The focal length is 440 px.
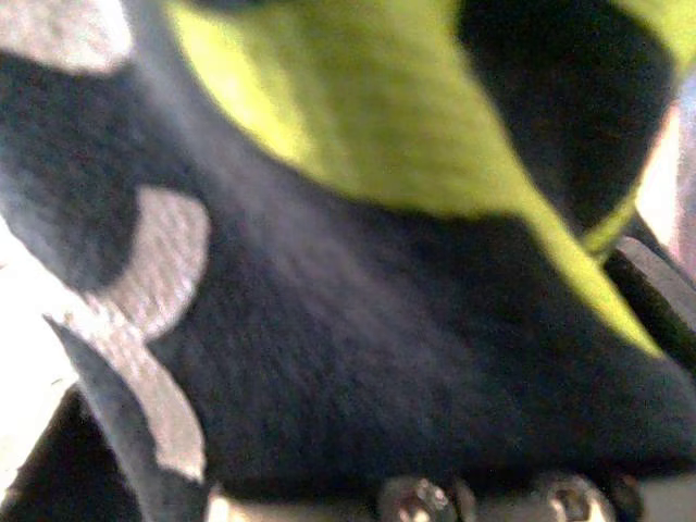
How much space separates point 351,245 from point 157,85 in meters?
0.036

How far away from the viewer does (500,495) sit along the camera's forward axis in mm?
54

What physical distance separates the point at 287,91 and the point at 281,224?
0.058 feet

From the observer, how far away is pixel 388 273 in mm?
61

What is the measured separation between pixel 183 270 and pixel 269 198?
0.051ft

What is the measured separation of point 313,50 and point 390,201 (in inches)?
0.86

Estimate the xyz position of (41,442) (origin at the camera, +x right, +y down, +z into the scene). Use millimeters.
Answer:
(-42, 26, 61)

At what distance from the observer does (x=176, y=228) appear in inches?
2.47

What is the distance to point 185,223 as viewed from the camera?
63 mm

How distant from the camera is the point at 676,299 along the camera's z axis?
0.209ft

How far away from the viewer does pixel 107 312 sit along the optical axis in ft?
0.201

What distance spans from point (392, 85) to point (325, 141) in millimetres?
11

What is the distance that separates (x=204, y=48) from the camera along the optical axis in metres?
0.061

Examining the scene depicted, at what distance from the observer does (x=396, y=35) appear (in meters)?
0.058

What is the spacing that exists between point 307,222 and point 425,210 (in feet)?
0.054

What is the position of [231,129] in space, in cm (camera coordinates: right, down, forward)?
(-1.7, -1.8, 6.3)

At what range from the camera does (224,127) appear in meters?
0.063

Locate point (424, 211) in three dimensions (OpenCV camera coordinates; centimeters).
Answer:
(1.0, -0.6, 6.0)
